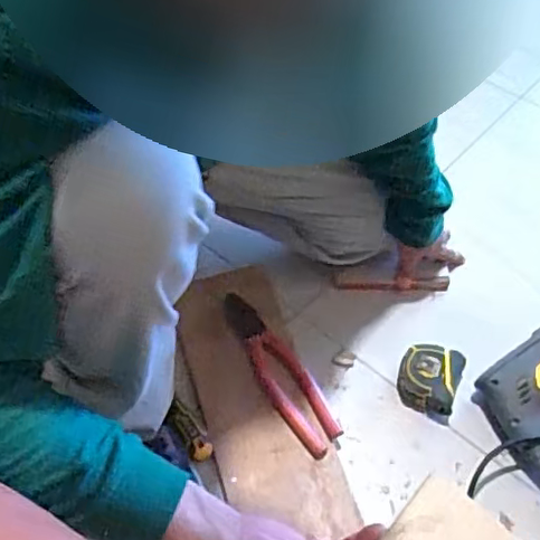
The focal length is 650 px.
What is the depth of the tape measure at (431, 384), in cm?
76.8
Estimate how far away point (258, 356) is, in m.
0.764
